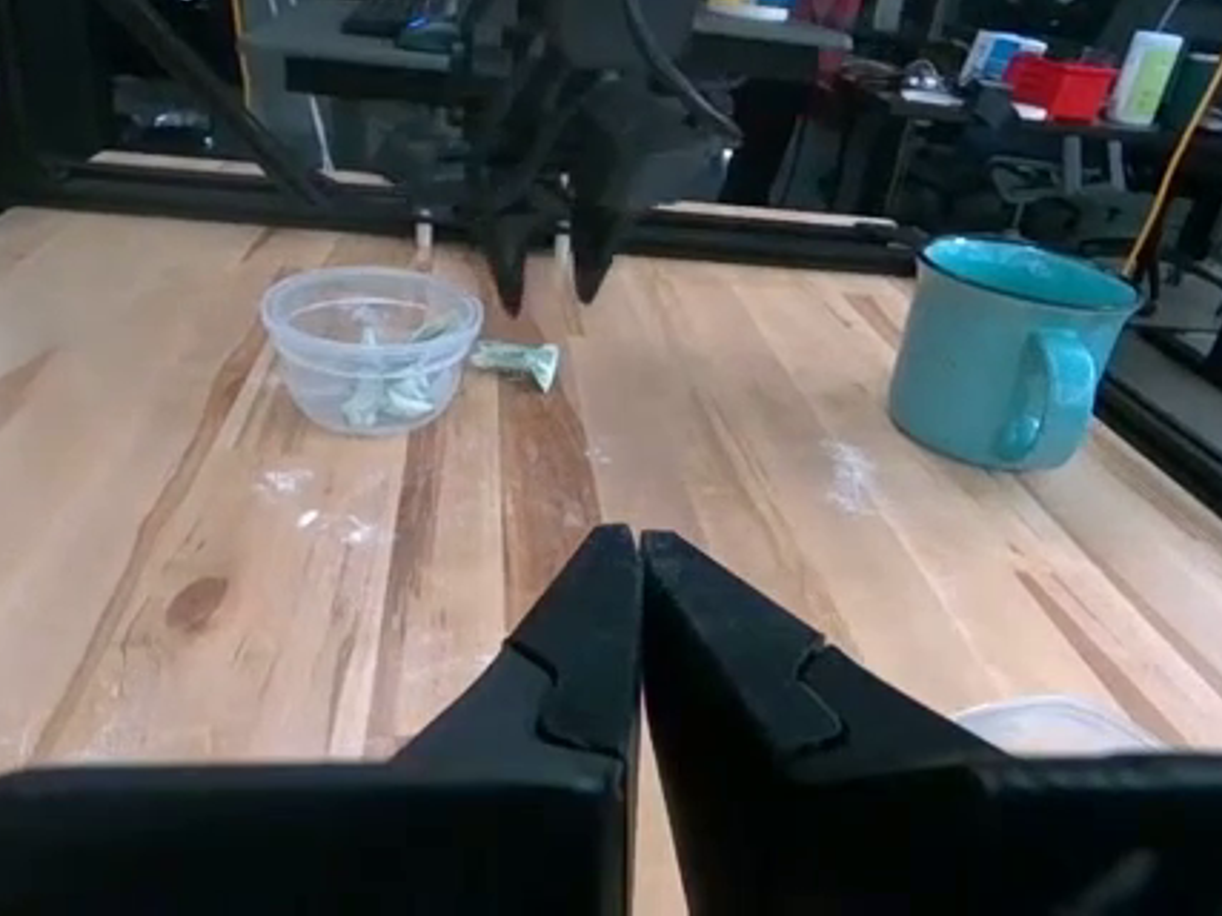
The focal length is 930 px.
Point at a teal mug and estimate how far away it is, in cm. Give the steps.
Position in the image: (1017, 316)
Opposite edges: (908, 327), (1097, 382)
Apparent size = √((1097 - 908)² + (382 - 327)²) = 197 px
Real size ≈ 9.5 cm
Distance from the camera = focal length × real size / apparent size = 930 × 9.5 / 197 = 44.8 cm
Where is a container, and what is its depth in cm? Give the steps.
Position in the image: (367, 385)
Opposite edges: (276, 350), (467, 350)
Apparent size = 467 - 276 = 191 px
Real size ≈ 8.8 cm
Distance from the camera = focal length × real size / apparent size = 930 × 8.8 / 191 = 42.8 cm
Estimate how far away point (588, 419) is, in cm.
48.7
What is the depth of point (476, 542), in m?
0.382
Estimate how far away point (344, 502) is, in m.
0.396
